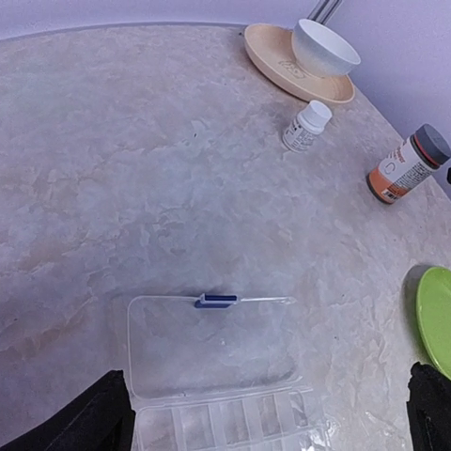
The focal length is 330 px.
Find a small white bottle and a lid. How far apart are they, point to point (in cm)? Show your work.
Small white bottle: at (306, 126), depth ≈ 34.6 cm
Lid: at (431, 143), depth ≈ 33.8 cm
Gap in the image plane ≈ 14.5 cm
Depth gap = 34.6 − 33.8 = 0.8 cm
Distance = √(gap in the image plane² + depth gap²) = √(14.5² + 0.8²) = 14.5 cm
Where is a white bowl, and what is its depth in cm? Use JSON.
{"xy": [323, 54], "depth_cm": 43.9}
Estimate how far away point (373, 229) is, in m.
0.376
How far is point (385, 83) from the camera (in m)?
0.623
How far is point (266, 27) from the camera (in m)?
0.481
